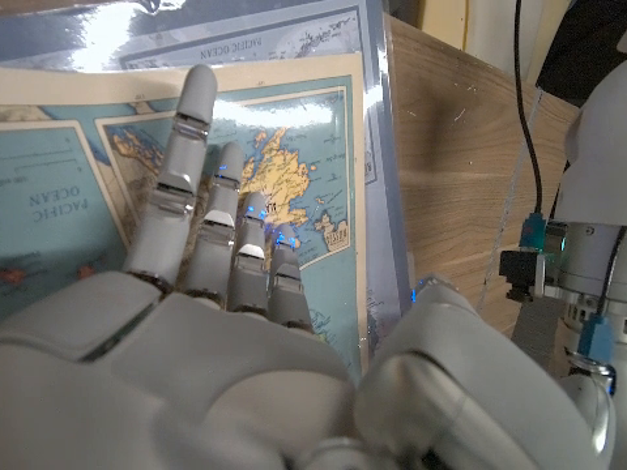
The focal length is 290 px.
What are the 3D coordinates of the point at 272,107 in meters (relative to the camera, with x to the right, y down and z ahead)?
(-0.024, -0.065, 0.163)

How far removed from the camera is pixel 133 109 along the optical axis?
121 mm

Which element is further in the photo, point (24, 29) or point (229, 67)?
point (229, 67)

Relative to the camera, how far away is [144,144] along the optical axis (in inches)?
4.97

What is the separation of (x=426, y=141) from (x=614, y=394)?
0.720 ft

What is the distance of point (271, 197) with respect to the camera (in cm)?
17.5

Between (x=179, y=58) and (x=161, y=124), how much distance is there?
29mm

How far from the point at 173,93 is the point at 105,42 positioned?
2.9 centimetres

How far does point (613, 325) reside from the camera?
22.2cm

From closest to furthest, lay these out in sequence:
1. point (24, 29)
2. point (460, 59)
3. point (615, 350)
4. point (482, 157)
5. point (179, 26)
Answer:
point (24, 29) → point (179, 26) → point (615, 350) → point (460, 59) → point (482, 157)

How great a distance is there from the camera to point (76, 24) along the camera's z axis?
0.104 m

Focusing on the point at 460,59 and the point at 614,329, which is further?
the point at 460,59

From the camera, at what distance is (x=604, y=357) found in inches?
8.65

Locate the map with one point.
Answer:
(0, 223)

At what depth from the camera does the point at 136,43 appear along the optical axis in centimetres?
11.8

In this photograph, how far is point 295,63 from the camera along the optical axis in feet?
0.547

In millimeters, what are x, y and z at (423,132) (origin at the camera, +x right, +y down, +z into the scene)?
(100, -88, 288)

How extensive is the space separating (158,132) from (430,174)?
0.265m
